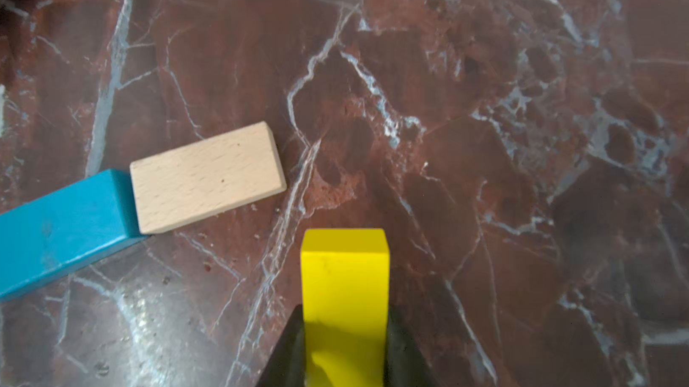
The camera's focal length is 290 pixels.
**From the wrist cam's point of view, where is the blue block located at 53,235 relative to the gripper's aim, horizontally and vertically?
a) left: 116 mm, up: 10 mm
b) right: 116 mm, up: 10 mm**
a)

**What advance is still needed to bring the fingertips level with the blue block located at 53,235? (in millimetres)**
24 mm.

